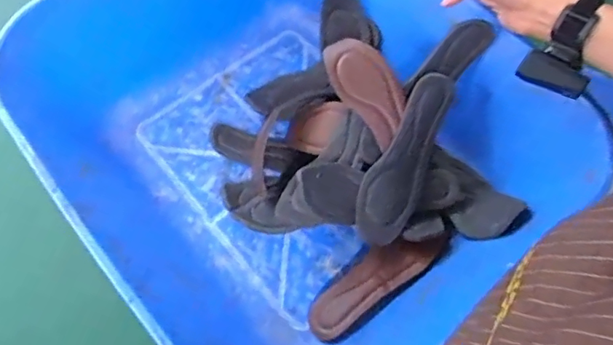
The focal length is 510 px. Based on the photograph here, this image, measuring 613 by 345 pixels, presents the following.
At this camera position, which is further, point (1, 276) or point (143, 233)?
point (1, 276)

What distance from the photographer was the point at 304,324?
24.00 inches

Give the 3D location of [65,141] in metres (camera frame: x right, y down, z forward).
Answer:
(-0.278, -0.036, 0.584)

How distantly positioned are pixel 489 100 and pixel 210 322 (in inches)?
17.11

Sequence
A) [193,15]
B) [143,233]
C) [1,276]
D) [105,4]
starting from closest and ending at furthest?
[143,233]
[105,4]
[193,15]
[1,276]

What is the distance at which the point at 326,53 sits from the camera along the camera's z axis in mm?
641

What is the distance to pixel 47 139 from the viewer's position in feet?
1.822

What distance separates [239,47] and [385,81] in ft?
0.837

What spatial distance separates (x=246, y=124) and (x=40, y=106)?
261 mm

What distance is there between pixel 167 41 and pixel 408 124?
355 mm

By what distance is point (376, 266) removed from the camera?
60.8 cm

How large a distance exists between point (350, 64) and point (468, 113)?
173 mm

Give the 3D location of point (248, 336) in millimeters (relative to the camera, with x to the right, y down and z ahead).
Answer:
(-63, 178, 547)

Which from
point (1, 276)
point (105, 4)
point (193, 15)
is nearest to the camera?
point (105, 4)

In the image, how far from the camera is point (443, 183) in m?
0.641

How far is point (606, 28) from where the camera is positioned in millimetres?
497

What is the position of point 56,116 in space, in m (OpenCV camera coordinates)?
(-0.295, -0.067, 0.596)

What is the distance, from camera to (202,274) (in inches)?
23.26

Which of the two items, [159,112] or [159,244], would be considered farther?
[159,112]

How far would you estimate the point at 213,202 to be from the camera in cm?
66.8

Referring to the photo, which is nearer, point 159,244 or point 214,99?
point 159,244

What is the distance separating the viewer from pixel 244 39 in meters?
0.767

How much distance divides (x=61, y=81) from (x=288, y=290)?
1.226 feet
